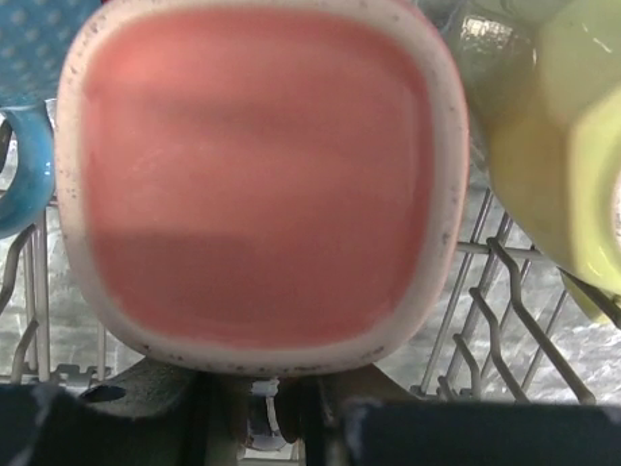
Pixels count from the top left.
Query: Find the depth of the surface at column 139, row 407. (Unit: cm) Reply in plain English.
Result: 6.7cm.
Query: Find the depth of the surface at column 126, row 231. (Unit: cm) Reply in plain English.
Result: The surface at column 126, row 231 sits about 8.6cm away.
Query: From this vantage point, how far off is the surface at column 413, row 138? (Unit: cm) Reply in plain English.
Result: It's about 8.0cm away.
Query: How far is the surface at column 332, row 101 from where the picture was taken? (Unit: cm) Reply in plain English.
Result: Looks like 8.0cm.
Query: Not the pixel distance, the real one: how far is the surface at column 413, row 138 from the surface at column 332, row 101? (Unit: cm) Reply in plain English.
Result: I get 1.3cm.
